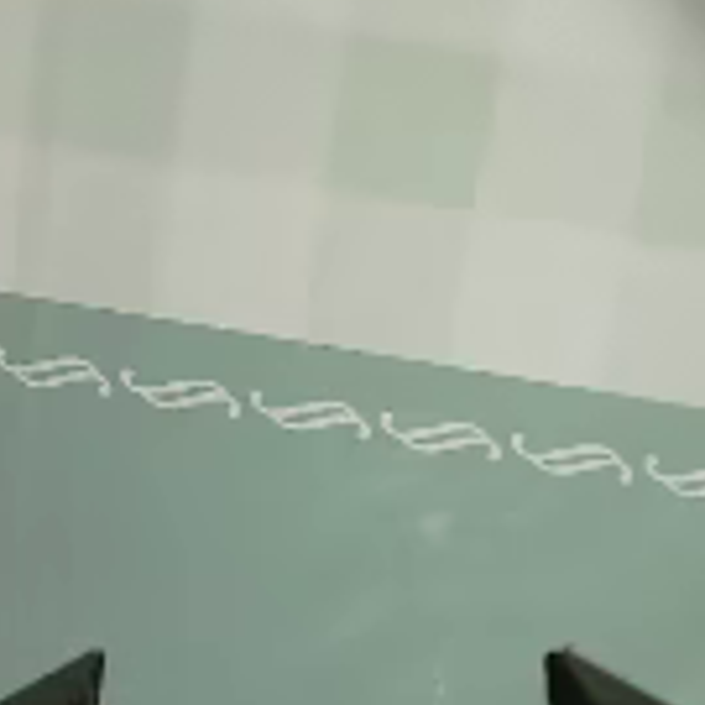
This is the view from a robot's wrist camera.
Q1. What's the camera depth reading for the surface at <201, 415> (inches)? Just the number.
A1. 12.7

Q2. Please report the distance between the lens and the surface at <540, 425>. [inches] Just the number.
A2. 12.6

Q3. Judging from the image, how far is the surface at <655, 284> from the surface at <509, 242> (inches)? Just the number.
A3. 1.6

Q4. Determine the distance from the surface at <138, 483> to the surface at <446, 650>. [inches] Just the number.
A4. 3.8

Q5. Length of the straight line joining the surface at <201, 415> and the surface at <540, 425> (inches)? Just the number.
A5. 3.6

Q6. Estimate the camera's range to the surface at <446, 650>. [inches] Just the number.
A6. 12.8

